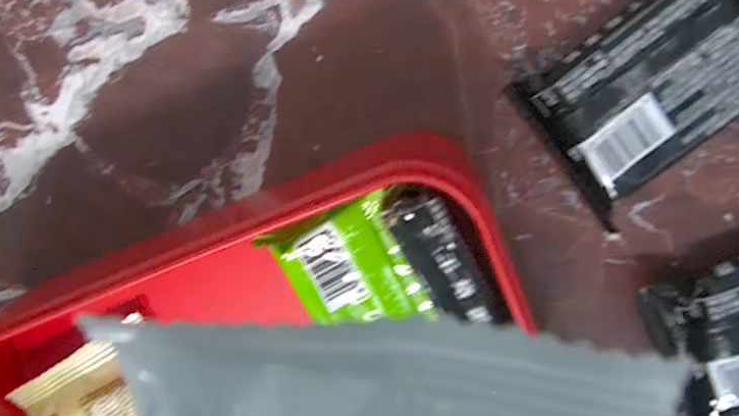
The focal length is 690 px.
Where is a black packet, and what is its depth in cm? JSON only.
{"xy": [687, 60], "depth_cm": 20.9}
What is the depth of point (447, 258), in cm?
18.9
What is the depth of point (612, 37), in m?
0.21
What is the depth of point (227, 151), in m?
0.24
